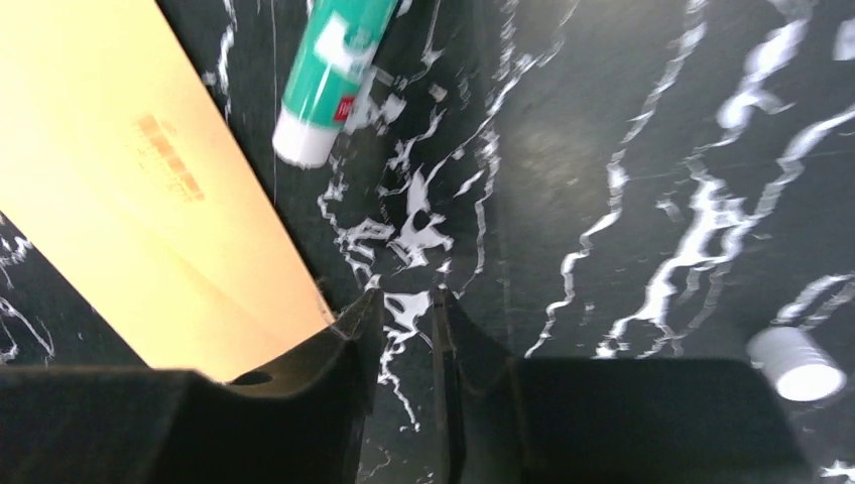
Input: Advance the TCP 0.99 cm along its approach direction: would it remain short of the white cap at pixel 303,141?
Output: yep
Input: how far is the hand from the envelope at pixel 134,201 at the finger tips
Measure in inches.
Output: Around 4 in, I'd say.
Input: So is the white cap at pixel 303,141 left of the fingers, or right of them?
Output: For the white cap at pixel 303,141, it's left.
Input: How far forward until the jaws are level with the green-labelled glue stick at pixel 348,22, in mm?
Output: 31 mm.
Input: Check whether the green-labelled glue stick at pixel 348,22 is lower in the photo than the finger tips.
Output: Nope.
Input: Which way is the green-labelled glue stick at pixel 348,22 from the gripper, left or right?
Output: My answer: left.
